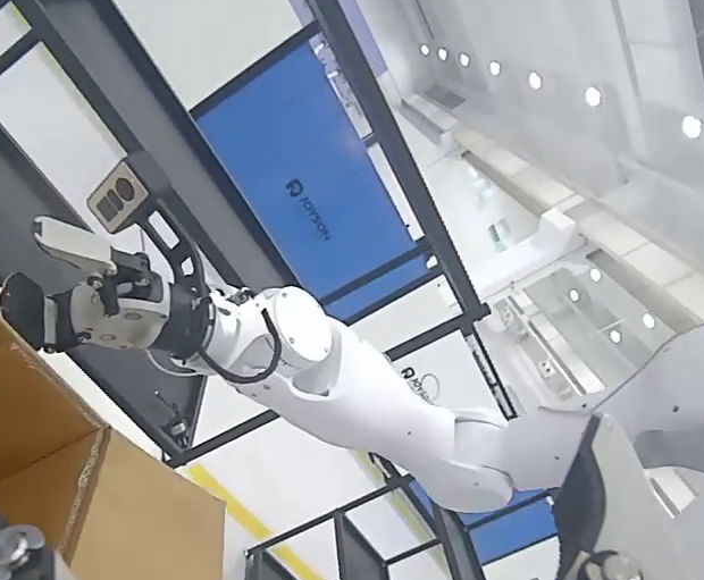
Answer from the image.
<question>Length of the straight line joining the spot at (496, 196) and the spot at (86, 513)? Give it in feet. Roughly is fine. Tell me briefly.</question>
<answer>From the spot at (496, 196) to the spot at (86, 513) it is 22 ft.</answer>
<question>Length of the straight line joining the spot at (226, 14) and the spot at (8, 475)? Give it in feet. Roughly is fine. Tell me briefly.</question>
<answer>From the spot at (226, 14) to the spot at (8, 475) it is 9 ft.</answer>
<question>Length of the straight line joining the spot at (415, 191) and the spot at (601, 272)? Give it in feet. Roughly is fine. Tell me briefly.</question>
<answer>From the spot at (415, 191) to the spot at (601, 272) it is 19 ft.</answer>
